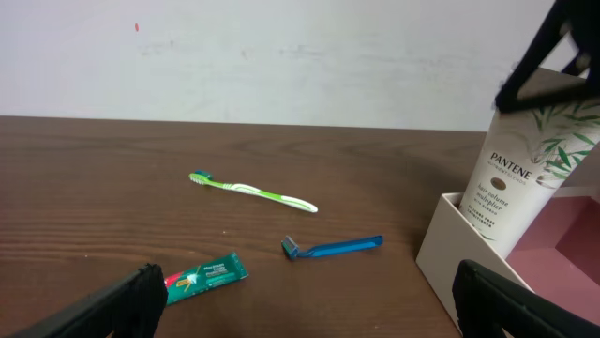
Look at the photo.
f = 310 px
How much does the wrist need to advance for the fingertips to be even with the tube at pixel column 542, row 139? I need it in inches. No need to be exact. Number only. 5
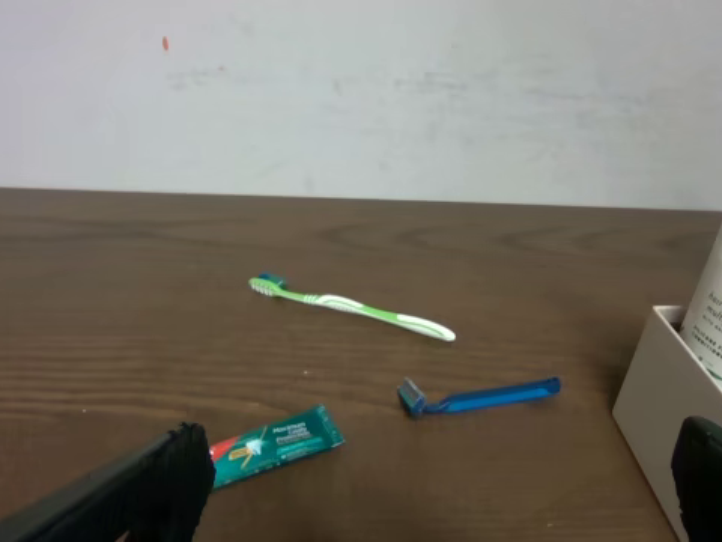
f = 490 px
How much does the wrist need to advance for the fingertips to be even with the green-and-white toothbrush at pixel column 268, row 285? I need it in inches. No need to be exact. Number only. 12
